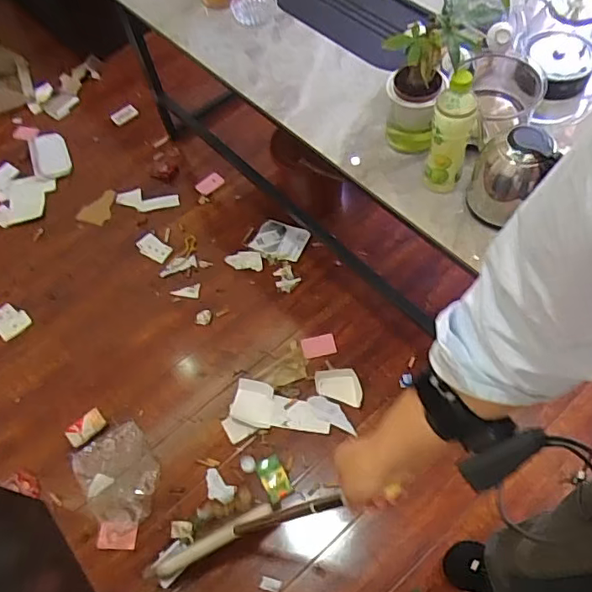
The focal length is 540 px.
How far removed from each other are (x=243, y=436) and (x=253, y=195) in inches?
27.60

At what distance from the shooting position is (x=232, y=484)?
117.2cm

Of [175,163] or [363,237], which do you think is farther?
[175,163]

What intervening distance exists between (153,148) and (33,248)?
0.463m

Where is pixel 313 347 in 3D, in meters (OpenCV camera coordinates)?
(0.043, 0.124, 1.316)

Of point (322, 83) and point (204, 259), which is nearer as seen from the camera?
point (322, 83)

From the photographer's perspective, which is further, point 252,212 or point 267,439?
point 252,212

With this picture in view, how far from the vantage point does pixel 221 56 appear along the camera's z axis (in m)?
1.149

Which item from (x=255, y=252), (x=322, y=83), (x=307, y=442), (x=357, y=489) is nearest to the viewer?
(x=357, y=489)

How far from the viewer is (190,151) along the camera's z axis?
1.681 meters

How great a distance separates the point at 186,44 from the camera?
117.1cm

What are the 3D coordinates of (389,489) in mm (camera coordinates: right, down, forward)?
(85, 177, 492)

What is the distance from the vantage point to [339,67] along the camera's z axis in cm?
109.3

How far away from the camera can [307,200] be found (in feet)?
4.715

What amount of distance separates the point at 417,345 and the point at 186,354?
1.839ft

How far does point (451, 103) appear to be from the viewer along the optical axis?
80.5 centimetres

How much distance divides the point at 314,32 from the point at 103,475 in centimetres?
106.8

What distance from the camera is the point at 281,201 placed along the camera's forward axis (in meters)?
1.365

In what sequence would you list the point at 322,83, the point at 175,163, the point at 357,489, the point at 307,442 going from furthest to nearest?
the point at 175,163, the point at 307,442, the point at 322,83, the point at 357,489

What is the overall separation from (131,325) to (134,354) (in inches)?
3.11

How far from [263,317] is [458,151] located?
0.684 meters

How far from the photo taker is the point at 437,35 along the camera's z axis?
722mm

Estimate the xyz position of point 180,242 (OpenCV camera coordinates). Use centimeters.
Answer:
(-31.7, -14.7, 148.3)
